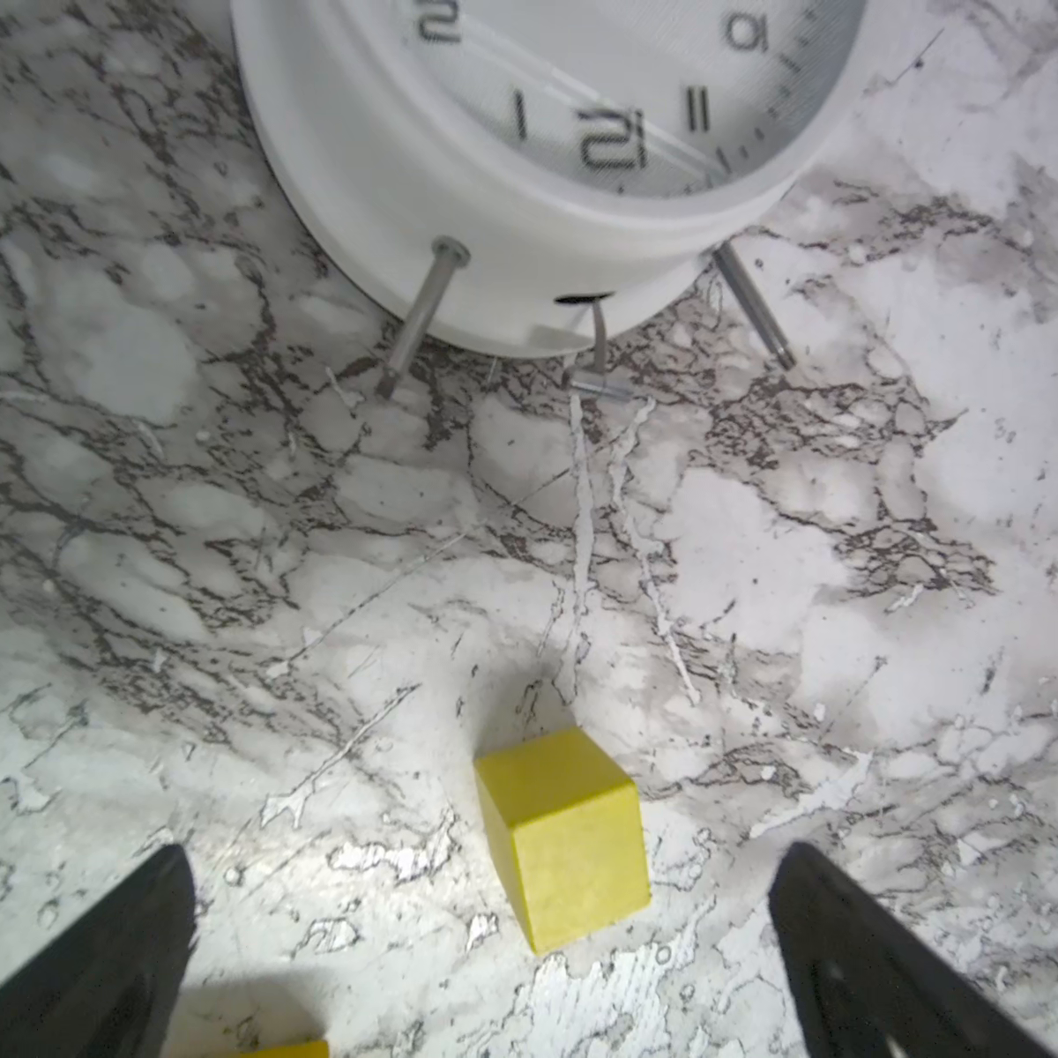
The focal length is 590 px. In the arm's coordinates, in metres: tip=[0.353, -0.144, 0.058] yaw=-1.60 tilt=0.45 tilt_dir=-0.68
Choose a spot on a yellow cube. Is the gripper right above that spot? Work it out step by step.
Yellow cube: pixel (557, 799)
Where the gripper would land: (411, 740)
Offset right in the image ≈ 0.027 m
Offset up in the image ≈ -0.004 m
Image right, in the arm's axes = (cos(yaw), sin(yaw)) = (cos(-1.60), sin(-1.60)) = (-0.029, -1.000)
Image up, in the arm's axes = (-sin(yaw), cos(yaw)) = (1.000, -0.029)
Move = offset right · image right + offset up · image up = 0.027 · (-0.029, -1.000) + (-0.004) · (1.000, -0.029) = (-0.005, -0.027) m
Target = tip + move = (0.353, -0.144) + (-0.005, -0.027) = (0.348, -0.171) m
Distance to move = √((-0.005)² + (-0.027)²) = 0.027 m
Lined up (within 0.02 m)? 0.027 ≥ 0.02, so no
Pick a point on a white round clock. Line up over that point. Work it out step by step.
White round clock: pixel (569, 141)
Where the gripper would land: (411, 740)
Offset right in the image ≈ 0.020 m
Offset up in the image ≈ 0.111 m
Image right, in the arm's axes = (cos(yaw), sin(yaw)) = (cos(-1.60), sin(-1.60)) = (-0.029, -1.000)
Image up, in the arm's axes = (-sin(yaw), cos(yaw)) = (1.000, -0.029)
Move = offset right · image right + offset up · image up = 0.020 · (-0.029, -1.000) + 0.111 · (1.000, -0.029) = (0.110, -0.023) m
Target = tip + move = (0.353, -0.144) + (0.110, -0.023) = (0.463, -0.167) m
Distance to move = √(0.110² + (-0.023)²) = 0.112 m
Lined up to begin with (within 0.02 m)? 0.112 ≥ 0.02, so no
